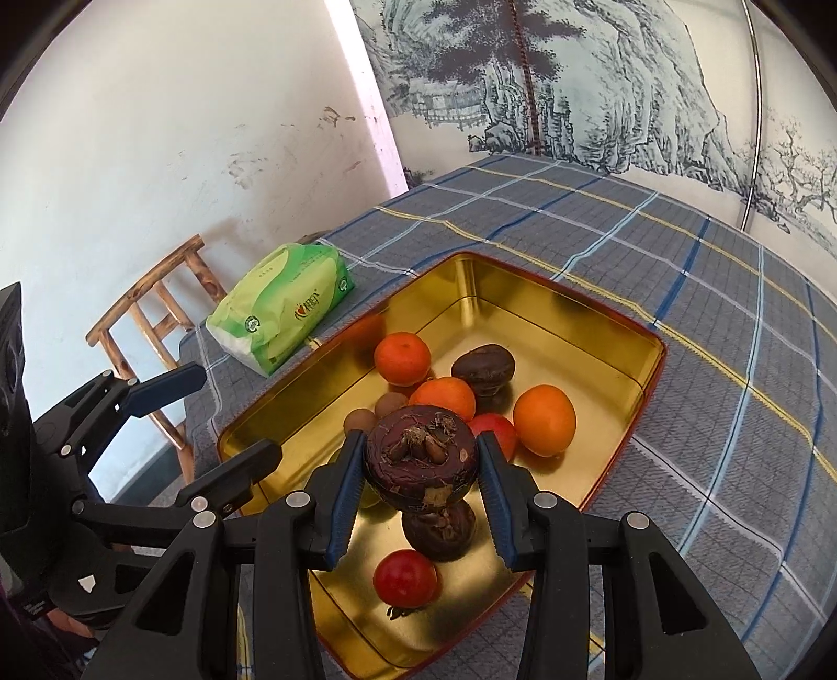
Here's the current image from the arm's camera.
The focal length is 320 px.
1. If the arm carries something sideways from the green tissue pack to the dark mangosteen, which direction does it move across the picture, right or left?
right
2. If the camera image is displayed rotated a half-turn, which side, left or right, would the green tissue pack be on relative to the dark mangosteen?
right
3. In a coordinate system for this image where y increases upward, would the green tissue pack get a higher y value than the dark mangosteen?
yes
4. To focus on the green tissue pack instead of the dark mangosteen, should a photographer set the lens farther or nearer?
farther
